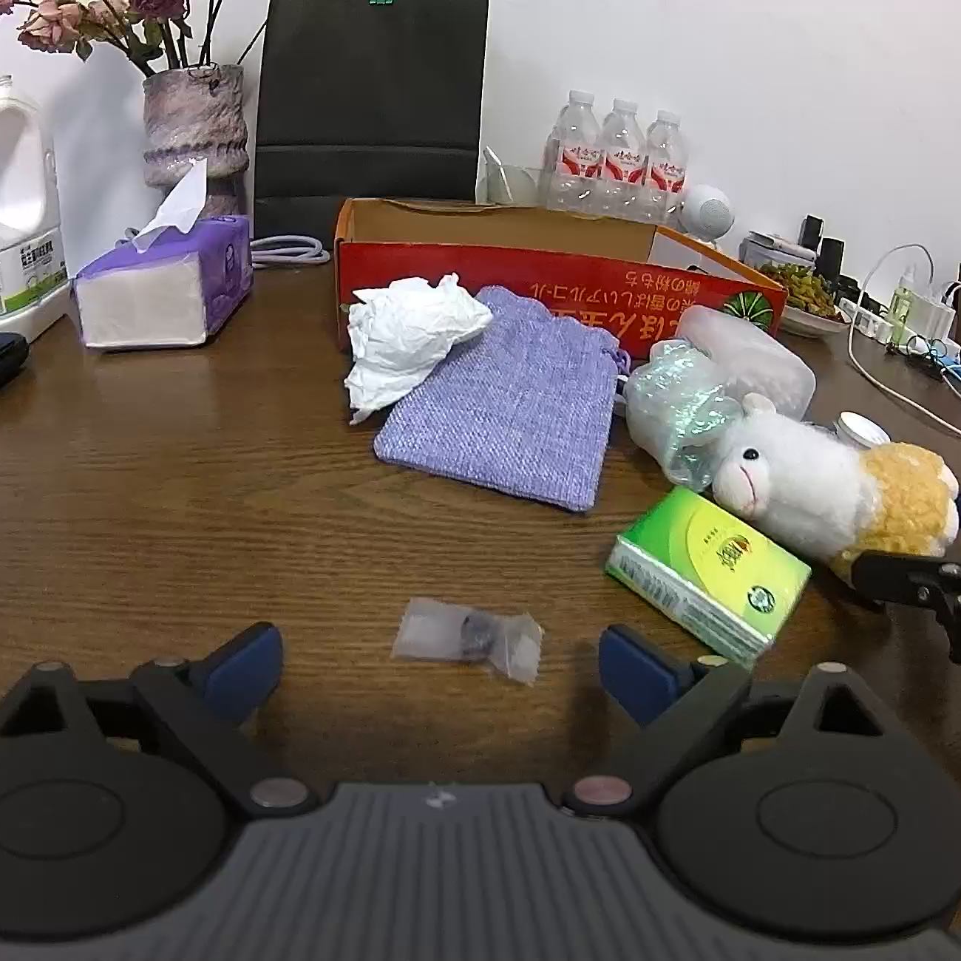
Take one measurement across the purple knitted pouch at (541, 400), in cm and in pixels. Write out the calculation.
Actual size ~ 8.7 cm
Edge pixels: (433, 372), (611, 419)
Size in the image = sqrt((611 - 433)**2 + (419 - 372)**2) = 184 px
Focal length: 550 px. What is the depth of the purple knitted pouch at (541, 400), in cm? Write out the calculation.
Distance = focal length * actual size / size in the image = 550 * 8.7 / 184 = 26.0 cm
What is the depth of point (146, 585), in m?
0.175
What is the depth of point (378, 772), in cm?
13.1
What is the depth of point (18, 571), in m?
0.170
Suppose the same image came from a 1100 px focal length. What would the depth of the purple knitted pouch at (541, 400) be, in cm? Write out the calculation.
Distance = focal length * actual size / size in the image = 1100 * 8.7 / 184 = 52.0 cm
